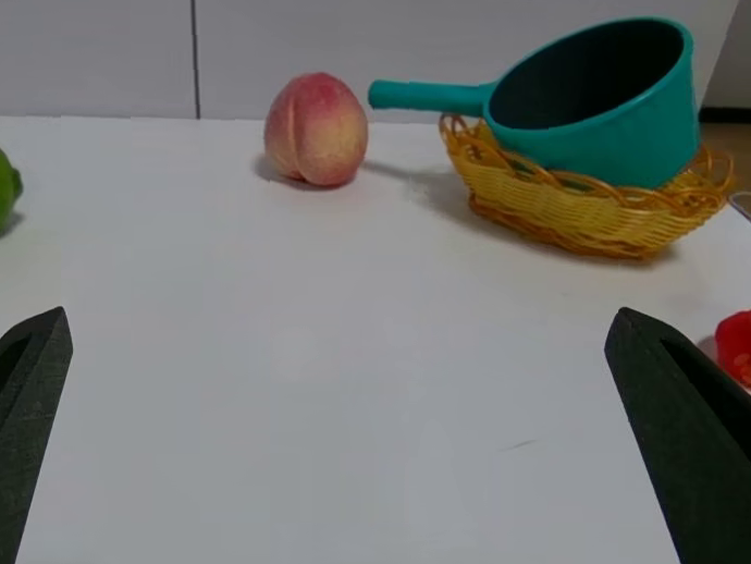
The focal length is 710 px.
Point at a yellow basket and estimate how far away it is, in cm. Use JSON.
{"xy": [601, 219], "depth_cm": 38.8}
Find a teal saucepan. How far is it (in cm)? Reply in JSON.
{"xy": [620, 119], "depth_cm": 35.8}
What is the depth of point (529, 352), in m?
0.345
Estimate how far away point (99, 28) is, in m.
0.593
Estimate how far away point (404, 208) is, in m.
0.468
